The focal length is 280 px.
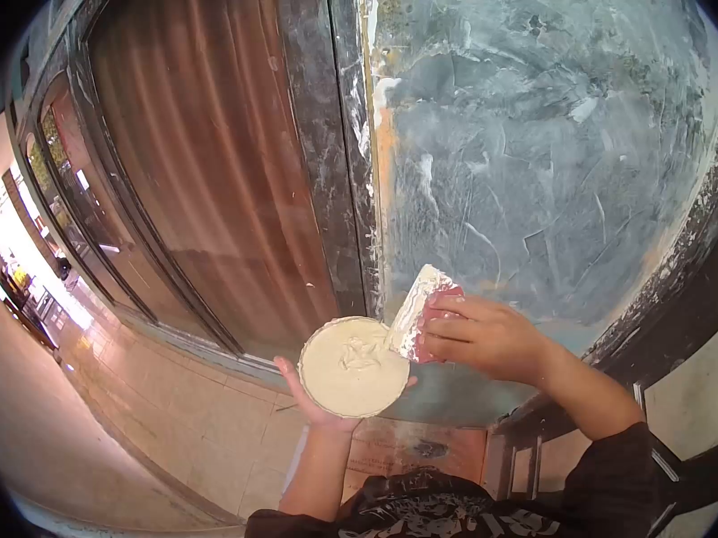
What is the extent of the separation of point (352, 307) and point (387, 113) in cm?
45.1

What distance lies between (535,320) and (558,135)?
39.8cm

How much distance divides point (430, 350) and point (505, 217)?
23.0 cm

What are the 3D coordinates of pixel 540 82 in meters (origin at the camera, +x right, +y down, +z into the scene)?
(0.207, -0.219, 0.213)

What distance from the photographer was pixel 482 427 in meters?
1.155

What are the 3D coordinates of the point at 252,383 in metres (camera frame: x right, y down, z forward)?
(-0.644, 0.684, 1.470)

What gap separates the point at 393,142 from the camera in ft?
1.093

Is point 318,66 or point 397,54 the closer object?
point 397,54

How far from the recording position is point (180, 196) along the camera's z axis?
32.65 inches

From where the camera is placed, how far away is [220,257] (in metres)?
1.063

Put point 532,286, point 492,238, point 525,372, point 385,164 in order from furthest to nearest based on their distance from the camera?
point 532,286, point 492,238, point 385,164, point 525,372

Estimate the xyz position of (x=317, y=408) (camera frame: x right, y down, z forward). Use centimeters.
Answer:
(-5.7, 18.4, 33.1)

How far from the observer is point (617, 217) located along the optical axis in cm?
28.5

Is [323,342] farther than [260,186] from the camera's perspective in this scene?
No

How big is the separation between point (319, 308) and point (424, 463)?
973 millimetres

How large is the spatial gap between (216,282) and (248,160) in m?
0.652

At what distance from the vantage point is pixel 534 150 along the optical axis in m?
0.279

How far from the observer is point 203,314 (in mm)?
967

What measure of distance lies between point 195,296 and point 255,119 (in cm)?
65.5

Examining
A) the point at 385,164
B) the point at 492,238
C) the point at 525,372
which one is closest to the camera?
the point at 525,372

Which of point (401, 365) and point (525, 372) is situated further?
point (401, 365)

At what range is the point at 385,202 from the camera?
1.342ft

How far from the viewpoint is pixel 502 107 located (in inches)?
10.06
